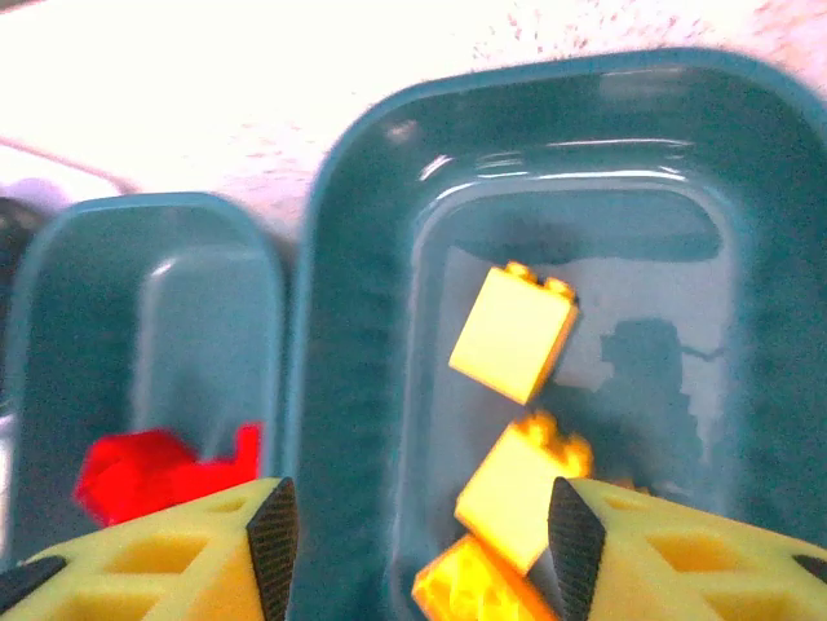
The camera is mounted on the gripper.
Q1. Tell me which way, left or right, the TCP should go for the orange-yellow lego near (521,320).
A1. Right.

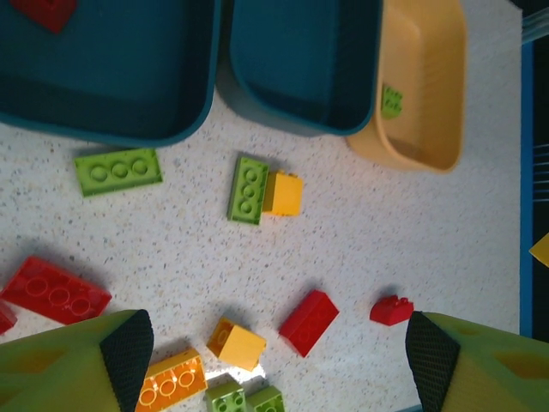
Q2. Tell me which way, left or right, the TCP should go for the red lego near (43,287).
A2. Left.

